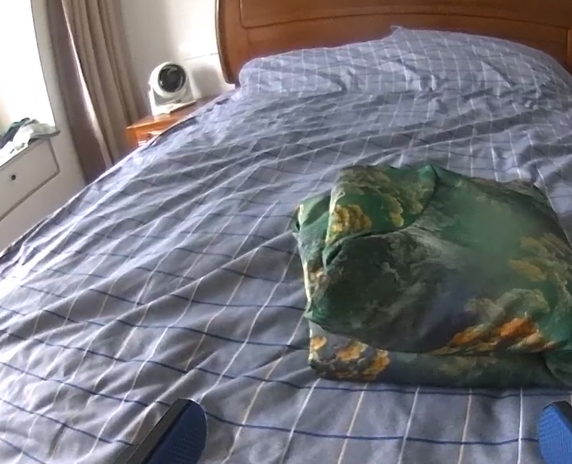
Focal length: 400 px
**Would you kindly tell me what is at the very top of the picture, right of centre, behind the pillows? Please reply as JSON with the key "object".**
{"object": "wooden headboard"}

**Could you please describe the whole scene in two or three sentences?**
A bed with blue-grey checked bedding and a brown wooden headboard fills most of the view, with a folded green patterned fabric item lying on it. To the left are a curtain by a bright window, a small wooden bedside table with a white device on it, and a white drawer unit. The tips of two blue and black gripper fingers show at the bottom edge.

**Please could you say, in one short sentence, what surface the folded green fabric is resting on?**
It is resting on a bed with a blue-grey checked cover.

**Which is further into the scene, the bed at (178, 252) or the wooden headboard at (404, 13)?**
wooden headboard

**How far does the camera sit from the spot at pixel (491, 160)? Measure in cm. Just the number.**
74.6

